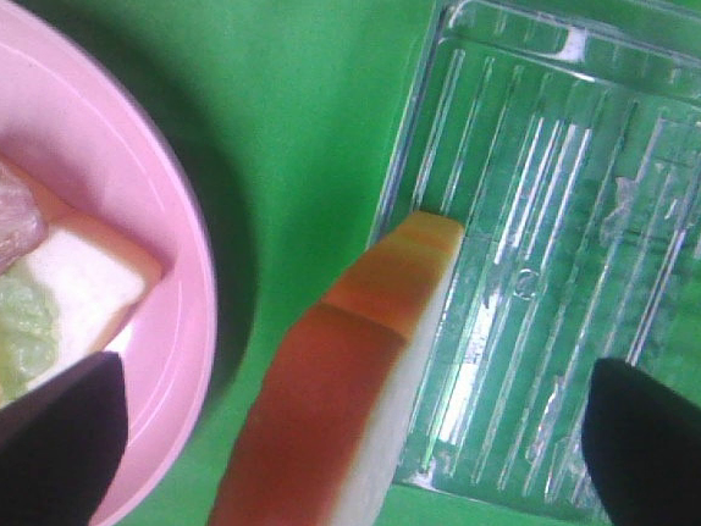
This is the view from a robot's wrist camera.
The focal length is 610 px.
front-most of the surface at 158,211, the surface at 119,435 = the surface at 119,435
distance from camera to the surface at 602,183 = 22.2cm
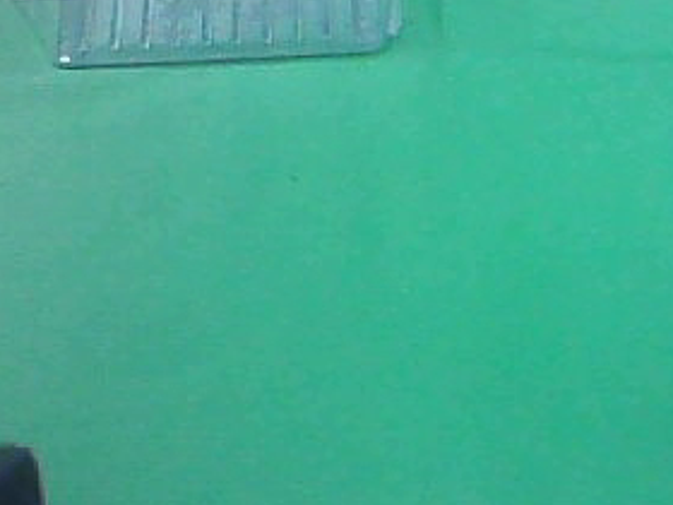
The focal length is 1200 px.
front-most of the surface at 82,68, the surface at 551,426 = the surface at 551,426
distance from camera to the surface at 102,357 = 36.9cm
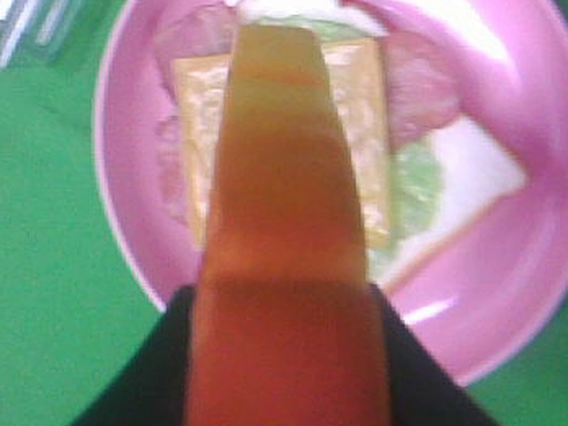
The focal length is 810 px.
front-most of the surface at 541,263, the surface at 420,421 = the surface at 420,421
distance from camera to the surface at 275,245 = 9.0cm
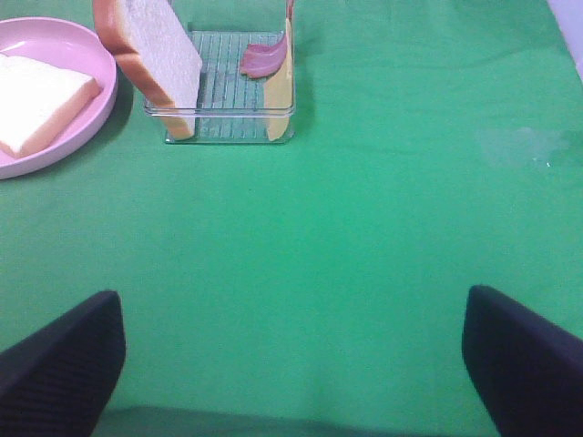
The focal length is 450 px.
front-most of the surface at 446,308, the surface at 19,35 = the surface at 446,308
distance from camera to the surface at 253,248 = 36.4cm
